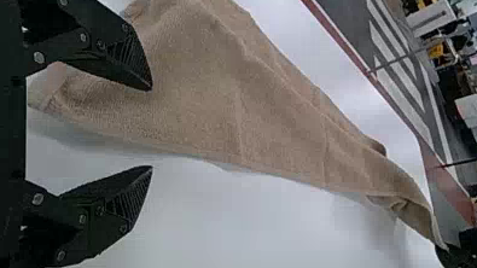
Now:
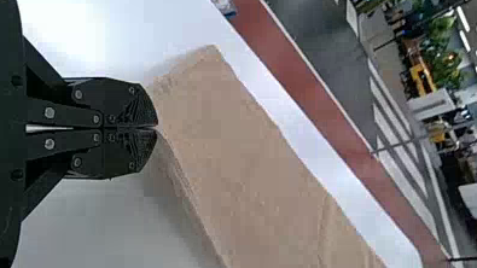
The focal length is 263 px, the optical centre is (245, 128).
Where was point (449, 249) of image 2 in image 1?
[444, 157]
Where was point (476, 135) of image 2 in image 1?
[476, 47]
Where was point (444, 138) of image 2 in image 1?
[443, 53]
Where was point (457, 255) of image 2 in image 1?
[450, 161]
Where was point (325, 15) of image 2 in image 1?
out of view
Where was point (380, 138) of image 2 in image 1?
[377, 56]
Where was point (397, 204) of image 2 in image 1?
hidden
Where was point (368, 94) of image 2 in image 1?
[364, 12]
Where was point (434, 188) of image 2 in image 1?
[431, 105]
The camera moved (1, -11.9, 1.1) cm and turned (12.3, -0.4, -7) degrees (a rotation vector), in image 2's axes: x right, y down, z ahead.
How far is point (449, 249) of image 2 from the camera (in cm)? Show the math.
Same point in image 1: (444, 157)
Lens distortion: small
With the camera's turn undone = (444, 157) rotated by (-12.3, 0.4, 7) degrees = (450, 243)
Shift in y = 243 - 249 = -6 px, too small to triangulate
Depth by eye ≈ 463.6 cm
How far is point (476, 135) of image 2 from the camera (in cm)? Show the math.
Same point in image 1: (476, 47)
Lens distortion: small
With the camera's turn undone = (476, 47) rotated by (-12.3, 0.4, 7) degrees = (477, 133)
Shift in y = 133 - 135 = -2 px, too small to triangulate
Depth by eye ≈ 794.5 cm
